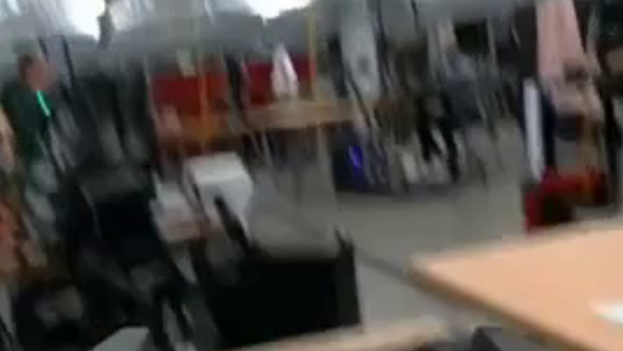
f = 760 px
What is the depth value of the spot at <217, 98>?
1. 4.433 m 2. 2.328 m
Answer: 1
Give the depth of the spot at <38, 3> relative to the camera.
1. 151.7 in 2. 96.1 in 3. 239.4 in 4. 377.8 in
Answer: 1
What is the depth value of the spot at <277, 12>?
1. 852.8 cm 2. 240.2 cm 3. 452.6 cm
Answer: 3
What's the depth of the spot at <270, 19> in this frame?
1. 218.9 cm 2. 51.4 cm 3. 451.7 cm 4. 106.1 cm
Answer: 3
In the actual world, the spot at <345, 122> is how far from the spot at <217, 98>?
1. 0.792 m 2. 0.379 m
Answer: 1
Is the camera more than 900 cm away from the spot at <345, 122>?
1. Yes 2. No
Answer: 2
